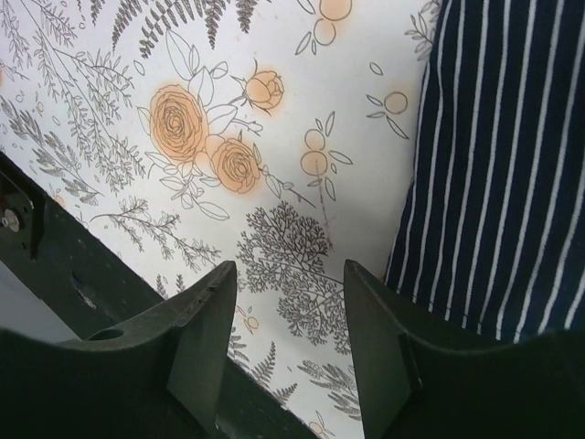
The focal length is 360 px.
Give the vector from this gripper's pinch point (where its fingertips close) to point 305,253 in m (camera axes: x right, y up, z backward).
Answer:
(0.008, 0.004, -0.025)

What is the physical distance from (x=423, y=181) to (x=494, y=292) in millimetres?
49

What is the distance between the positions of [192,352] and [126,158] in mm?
164

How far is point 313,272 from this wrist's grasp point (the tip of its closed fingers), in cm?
2.9

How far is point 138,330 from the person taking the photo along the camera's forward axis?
78 millimetres

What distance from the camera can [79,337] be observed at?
31.9cm

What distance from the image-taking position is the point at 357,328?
0.386ft

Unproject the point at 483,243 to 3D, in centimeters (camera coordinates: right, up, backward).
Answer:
(6.9, -0.7, -12.9)

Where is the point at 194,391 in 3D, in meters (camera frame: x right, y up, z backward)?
(-0.024, -0.042, -0.088)

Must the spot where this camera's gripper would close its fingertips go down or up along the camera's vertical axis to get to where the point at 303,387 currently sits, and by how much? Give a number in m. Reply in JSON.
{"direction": "down", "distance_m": 0.075}

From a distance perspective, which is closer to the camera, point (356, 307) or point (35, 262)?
point (356, 307)

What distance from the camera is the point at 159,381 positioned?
0.215ft

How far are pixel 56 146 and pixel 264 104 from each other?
0.172 meters

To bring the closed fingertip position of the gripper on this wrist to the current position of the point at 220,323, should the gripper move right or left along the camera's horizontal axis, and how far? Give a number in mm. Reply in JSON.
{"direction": "left", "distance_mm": 22}

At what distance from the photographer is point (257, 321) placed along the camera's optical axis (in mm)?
205

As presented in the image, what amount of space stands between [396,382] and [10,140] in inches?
12.59

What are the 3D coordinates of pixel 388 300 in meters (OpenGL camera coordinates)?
(0.027, -0.021, -0.100)

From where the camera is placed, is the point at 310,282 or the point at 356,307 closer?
the point at 356,307

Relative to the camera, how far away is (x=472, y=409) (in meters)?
0.050

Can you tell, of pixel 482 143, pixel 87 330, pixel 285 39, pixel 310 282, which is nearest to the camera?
pixel 482 143

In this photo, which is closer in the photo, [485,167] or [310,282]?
[485,167]

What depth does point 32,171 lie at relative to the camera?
0.268 m

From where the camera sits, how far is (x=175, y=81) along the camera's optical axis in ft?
0.588

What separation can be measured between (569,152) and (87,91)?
23.8 cm

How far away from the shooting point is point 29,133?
253 millimetres

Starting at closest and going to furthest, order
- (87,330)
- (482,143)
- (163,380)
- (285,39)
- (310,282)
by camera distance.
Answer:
(163,380)
(482,143)
(285,39)
(310,282)
(87,330)

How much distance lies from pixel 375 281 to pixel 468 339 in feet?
0.157
